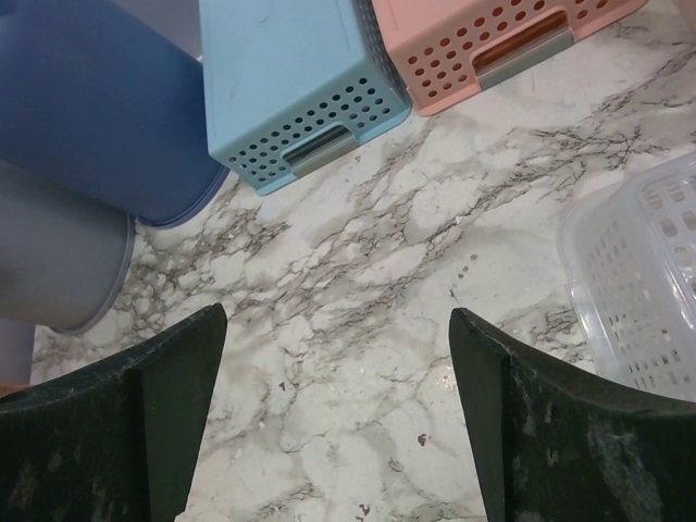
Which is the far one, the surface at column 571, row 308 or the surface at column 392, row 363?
That's the surface at column 392, row 363.
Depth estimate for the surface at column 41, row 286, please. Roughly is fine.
541 mm, roughly.
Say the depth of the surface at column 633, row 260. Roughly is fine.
The surface at column 633, row 260 sits about 225 mm away.
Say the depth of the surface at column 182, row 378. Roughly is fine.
It's 115 mm away.
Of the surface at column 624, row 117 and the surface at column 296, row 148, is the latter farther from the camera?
Yes.
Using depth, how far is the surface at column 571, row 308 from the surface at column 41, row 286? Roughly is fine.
My estimate is 605 mm.
